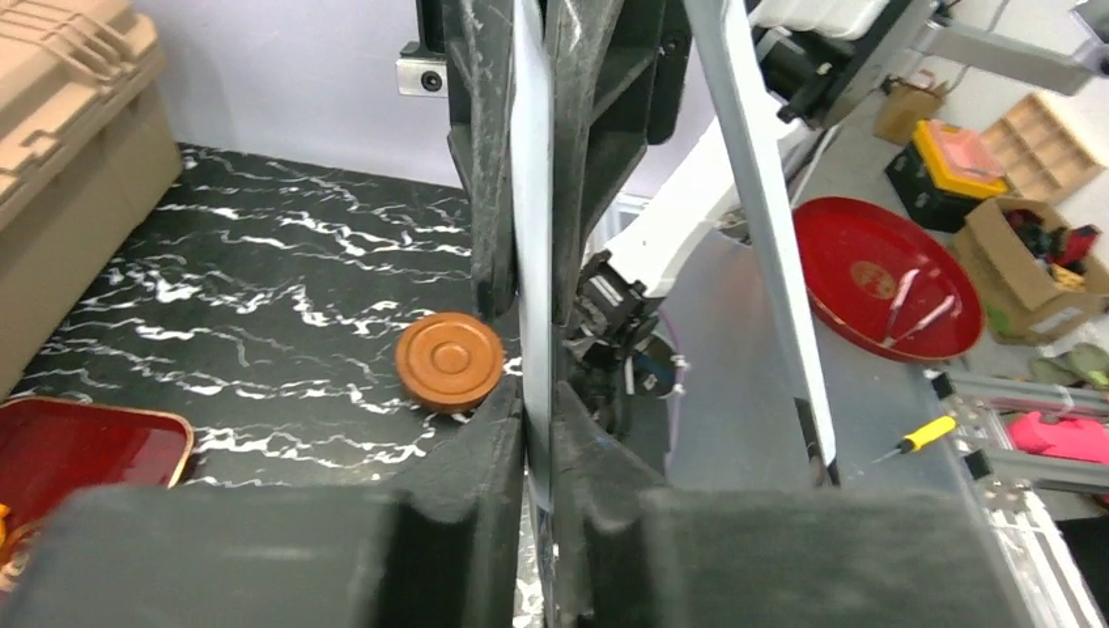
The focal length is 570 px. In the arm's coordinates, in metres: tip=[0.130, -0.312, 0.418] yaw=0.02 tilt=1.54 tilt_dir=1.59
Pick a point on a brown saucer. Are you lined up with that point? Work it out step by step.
Brown saucer: at (449, 360)
Where the gripper would land if lowered vertically: below the picture
Offset right in the picture ≈ -0.021 m
Offset up in the picture ≈ 0.248 m
Picture right, in the arm's axes = (cos(yaw), sin(yaw)) = (cos(0.02), sin(0.02)) = (1.000, 0.020)
Picture up, in the arm's axes = (-sin(yaw), cos(yaw)) = (-0.020, 1.000)
Move = offset right × picture right + offset up × picture up = -0.021 × (1.000, 0.020) + 0.248 × (-0.020, 1.000) = (-0.026, 0.248) m
New position = tip + move = (0.130, -0.312) + (-0.026, 0.248) = (0.104, -0.064) m
Length of the move = √((-0.026)² + 0.248²) = 0.249 m
Lined up (within 0.02 m)? 0.249 ≥ 0.02, so no
